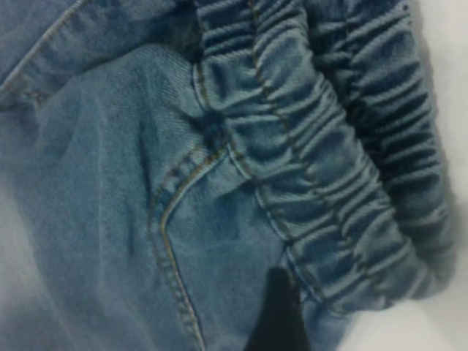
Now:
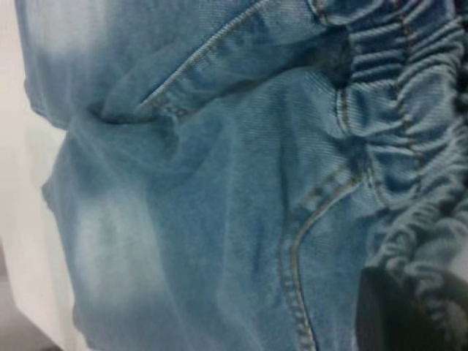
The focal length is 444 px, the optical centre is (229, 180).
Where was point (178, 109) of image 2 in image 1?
[38, 94]
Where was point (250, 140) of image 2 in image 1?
[111, 118]
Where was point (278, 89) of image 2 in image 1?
[134, 62]
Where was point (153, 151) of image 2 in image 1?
[11, 142]
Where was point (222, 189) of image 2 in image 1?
[89, 175]
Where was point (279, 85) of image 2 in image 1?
[135, 59]
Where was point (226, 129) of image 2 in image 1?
[86, 109]
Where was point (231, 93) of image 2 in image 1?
[88, 71]
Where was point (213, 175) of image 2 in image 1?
[79, 161]
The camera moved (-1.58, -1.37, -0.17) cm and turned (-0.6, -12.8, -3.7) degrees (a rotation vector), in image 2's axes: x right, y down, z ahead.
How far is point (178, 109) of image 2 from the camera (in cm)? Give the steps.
In image 1: (38, 94)
Lens distortion: small
With the camera's turn undone = (38, 94) rotated by (0.6, 12.8, 3.7) degrees = (152, 87)
Shift in x = 152 - 178 = -26 px
Pixels from centre = 152 - 229 = -77 px
Depth = (focal length * move right - pixels from centre * move ahead) / shift = (444 * (-1.58) - (-77) * (-0.17)) / (-26) = (-701.52 - 13.09) / (-26) = -714.61 / (-26) = 27.5 cm
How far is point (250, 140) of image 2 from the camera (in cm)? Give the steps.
In image 1: (111, 118)
Lens distortion: small
With the camera's turn undone = (111, 118) rotated by (0.6, 12.8, 3.7) degrees = (217, 111)
Shift in x = 217 - 250 = -33 px
Pixels from centre = 217 - 229 = -12 px
Depth = (focal length * move right - pixels from centre * move ahead) / shift = (444 * (-1.58) - (-12) * (-0.17)) / (-33) = (-701.52 - 2.04) / (-33) = -703.56 / (-33) = 21.3 cm
